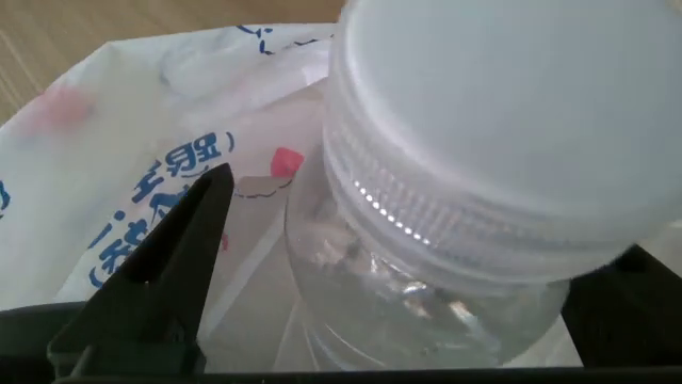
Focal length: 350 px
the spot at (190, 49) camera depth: 13.3 cm
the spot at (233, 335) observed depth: 19.8 cm
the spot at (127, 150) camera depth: 15.4 cm
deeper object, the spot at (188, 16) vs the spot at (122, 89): the spot at (188, 16)
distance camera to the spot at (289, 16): 28.3 cm
